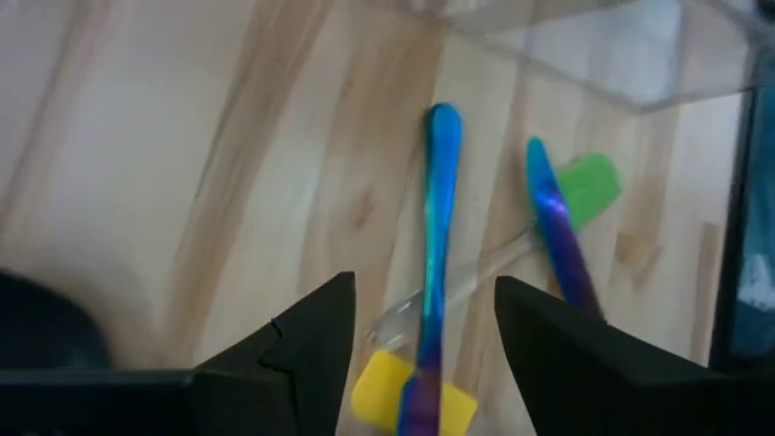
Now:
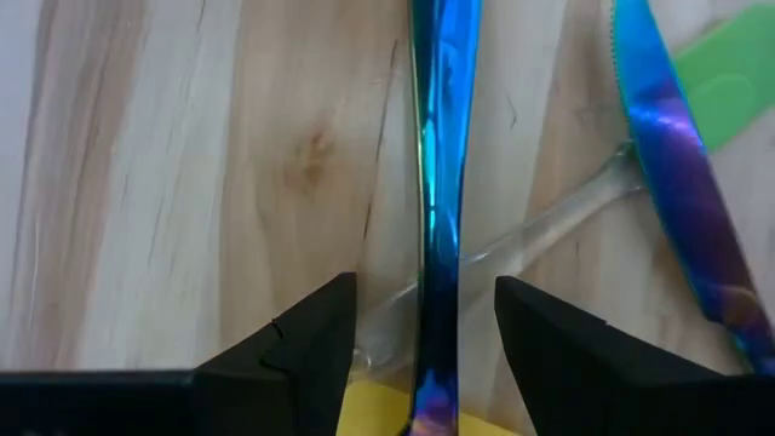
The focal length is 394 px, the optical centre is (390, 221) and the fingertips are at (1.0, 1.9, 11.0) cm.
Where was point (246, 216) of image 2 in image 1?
[319, 246]
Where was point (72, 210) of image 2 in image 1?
[217, 231]
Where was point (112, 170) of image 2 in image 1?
[244, 210]
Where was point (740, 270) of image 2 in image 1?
[591, 294]
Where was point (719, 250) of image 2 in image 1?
[580, 281]
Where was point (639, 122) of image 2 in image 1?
[540, 210]
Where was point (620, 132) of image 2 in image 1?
[530, 214]
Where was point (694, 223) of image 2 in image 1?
[567, 266]
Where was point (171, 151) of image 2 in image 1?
[281, 202]
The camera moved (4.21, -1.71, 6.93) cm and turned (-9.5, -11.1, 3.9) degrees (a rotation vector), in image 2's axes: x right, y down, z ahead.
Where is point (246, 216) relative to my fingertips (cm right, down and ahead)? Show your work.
In image 1: (319, 246)
Lens distortion: small
Corrected for the turn = (319, 246) rotated by (9.5, 11.1, -3.9) degrees = (396, 183)
Disparity in x = 396 - 246 = 150 px
Pixels from centre = 396 - 390 = 6 px
Depth = (focal length · move right - pixels from centre · move ahead) / disparity = (394 · 4.21 - 6 · 6.93) / 150 = (1658.74 - 41.58) / 150 = 1617.16 / 150 = 10.8 cm
Right of the camera = (x - centre x) · depth / focal length = (246 - 390) · 10.8 / 394 = -3.9 cm
Down from the camera = (y - centre y) · depth / focal length = (216 - 221) · 10.8 / 394 = -0.1 cm
From the fingertips = (right, down, depth) - fingertips = (-3.9, -0.1, 10.8) - (1.0, 1.9, 11.0) = (-4.9, -2.0, -0.2) cm
Would the fingertips close on that exact spot? no
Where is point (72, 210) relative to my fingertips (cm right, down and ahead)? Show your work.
In image 1: (217, 231)
Lens distortion: small
Corrected for the turn = (217, 231) rotated by (9.5, 11.1, -3.9) degrees = (300, 175)
Disparity in x = 300 - 72 = 228 px
Pixels from centre = 300 - 390 = -90 px
Depth = (focal length · move right - pixels from centre · move ahead) / disparity = (394 · 4.21 - (-90) · 6.93) / 228 = (1658.74 - (-623.7)) / 228 = 2282.44 / 228 = 10.0 cm
Right of the camera = (x - centre x) · depth / focal length = (72 - 390) · 10.0 / 394 = -8.1 cm
Down from the camera = (y - centre y) · depth / focal length = (210 - 221) · 10.0 / 394 = -0.3 cm
From the fingertips = (right, down, depth) - fingertips = (-8.1, -0.3, 10.0) - (1.0, 1.9, 11.0) = (-9.1, -2.2, -1.0) cm
Would the fingertips close on that exact spot? no
